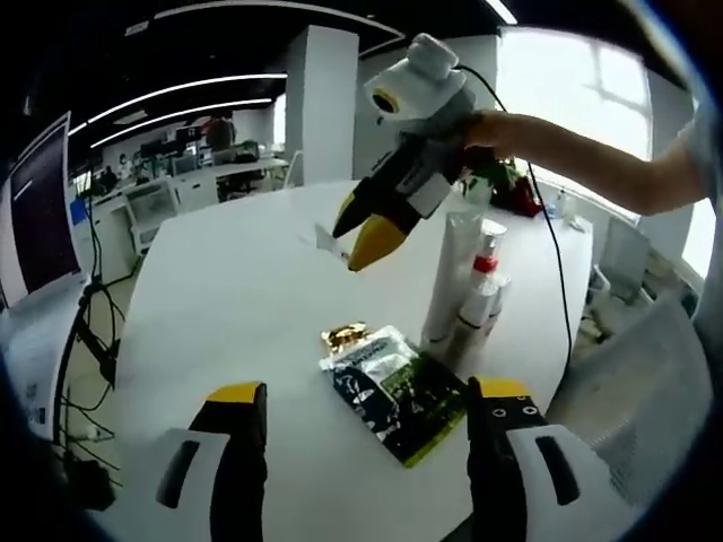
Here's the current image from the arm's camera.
* **estimated depth of pixel (345, 395):** 9.2 inches.
* **farther from lens, pixel (451, 394) or pixel (524, 113):** Pixel (524, 113).
* **estimated 3D distance, pixel (445, 391) to pixel (524, 113):** 103.9 inches.
* **camera proximity pixel (358, 119) vs pixel (560, 346):** Pixel (560, 346).
* **pixel (388, 314) depth from viewpoint:** 14.0 inches.
